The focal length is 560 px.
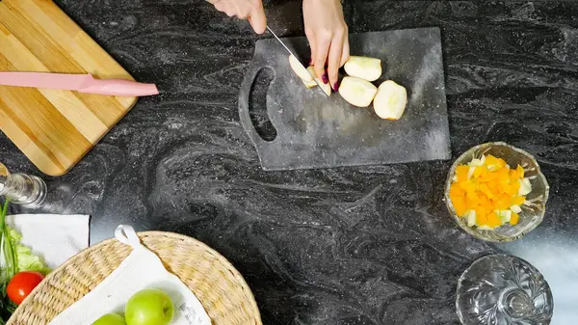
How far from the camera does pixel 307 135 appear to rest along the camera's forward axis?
4.02 feet

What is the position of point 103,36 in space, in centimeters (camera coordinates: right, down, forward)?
(-44, -30, 133)

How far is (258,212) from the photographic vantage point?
4.07 feet

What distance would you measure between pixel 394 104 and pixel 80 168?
72 cm

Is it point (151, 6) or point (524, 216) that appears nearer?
point (524, 216)

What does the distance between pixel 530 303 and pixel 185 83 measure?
2.86 feet

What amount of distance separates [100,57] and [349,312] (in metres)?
0.80

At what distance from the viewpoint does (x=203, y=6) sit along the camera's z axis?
51.9 inches

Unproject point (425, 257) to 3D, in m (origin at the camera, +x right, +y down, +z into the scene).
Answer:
(0.29, 0.20, 1.19)

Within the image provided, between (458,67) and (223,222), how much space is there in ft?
2.04

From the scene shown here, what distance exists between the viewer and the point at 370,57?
1.23 meters

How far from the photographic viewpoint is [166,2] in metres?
1.33

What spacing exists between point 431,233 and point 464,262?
0.30 ft

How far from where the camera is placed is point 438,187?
121cm

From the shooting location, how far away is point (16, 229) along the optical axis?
127 centimetres

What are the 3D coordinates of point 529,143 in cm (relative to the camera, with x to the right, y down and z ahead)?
(52, -4, 121)

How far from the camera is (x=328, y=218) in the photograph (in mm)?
1224

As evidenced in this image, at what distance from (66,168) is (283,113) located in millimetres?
505

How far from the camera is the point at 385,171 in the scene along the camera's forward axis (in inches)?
47.9
